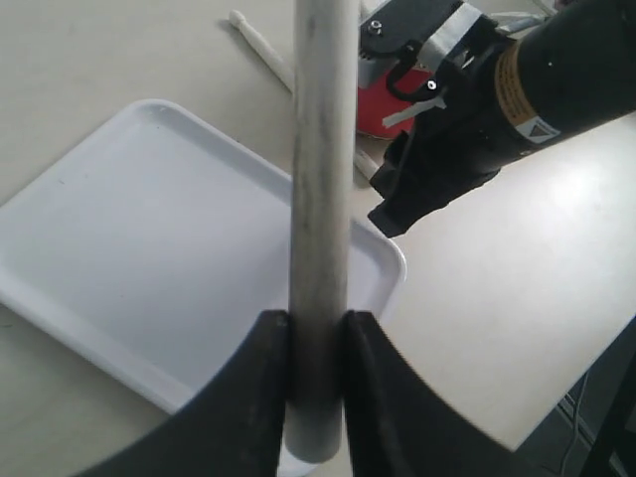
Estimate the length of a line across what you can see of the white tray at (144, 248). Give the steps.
Physical span: about 19.4 cm
Opposite edges: (79, 352), (224, 136)
Apparent span = sqrt((224 - 79)^2 + (352 - 136)^2) = 260 px
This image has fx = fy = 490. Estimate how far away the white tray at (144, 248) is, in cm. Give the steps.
Depth = focal length * physical span / apparent span = 490 * 19.4 / 260 = 36.6 cm
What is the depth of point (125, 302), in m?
0.325
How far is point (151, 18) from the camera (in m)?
0.466
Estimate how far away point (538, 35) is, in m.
0.227
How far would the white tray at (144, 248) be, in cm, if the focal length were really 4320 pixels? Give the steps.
Depth = focal length * physical span / apparent span = 4320 * 19.4 / 260 = 322.3 cm
